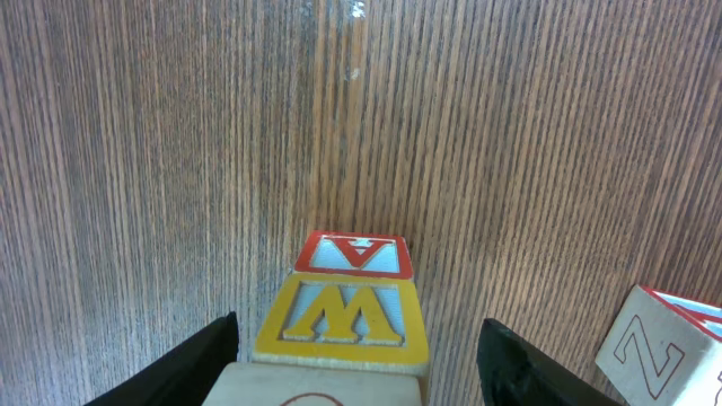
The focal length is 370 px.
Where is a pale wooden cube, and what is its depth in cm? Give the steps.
Pixel: (252, 384)
Edges: (214, 384), (417, 384)
Span in the image = 417 - 214 = 203 px
Physical span: about 3.0 cm
Distance from the camera = focal length * physical span / span in the image = 370 * 3.0 / 203 = 5.5 cm
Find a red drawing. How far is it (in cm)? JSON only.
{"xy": [635, 334], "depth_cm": 10.9}
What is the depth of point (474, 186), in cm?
11.1
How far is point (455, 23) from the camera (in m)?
0.100
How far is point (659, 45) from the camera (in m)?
0.098
